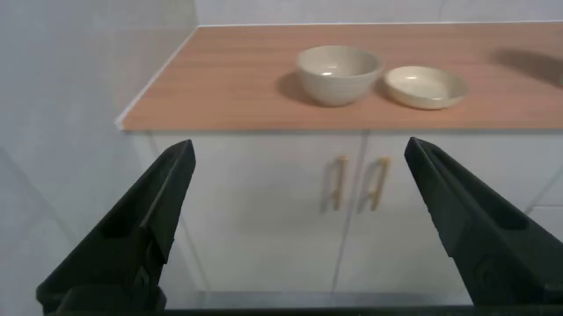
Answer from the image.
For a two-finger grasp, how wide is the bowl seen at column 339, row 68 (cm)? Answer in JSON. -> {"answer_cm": 12.4}
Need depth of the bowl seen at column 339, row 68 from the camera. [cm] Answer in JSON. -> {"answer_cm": 54.9}
